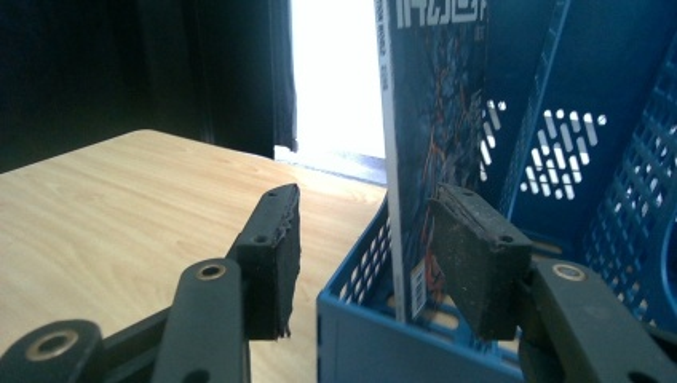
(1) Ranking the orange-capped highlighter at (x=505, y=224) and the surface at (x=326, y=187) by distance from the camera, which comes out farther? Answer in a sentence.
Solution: I can't tell, because I don't see any orange-capped highlighter.
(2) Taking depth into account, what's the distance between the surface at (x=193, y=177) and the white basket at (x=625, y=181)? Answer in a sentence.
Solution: I don't see any white basket in this image.
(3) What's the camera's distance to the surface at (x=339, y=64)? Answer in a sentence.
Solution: The estimated depth of the surface at (x=339, y=64) from the camera is 180.5 centimeters.
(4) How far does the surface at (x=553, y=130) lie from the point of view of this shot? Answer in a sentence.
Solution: The range from the camera to the surface at (x=553, y=130) is 31.8 centimeters.
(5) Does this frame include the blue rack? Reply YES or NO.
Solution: YES.
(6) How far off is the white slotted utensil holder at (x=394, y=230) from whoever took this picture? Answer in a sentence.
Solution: No white slotted utensil holder in view, so I can't say.
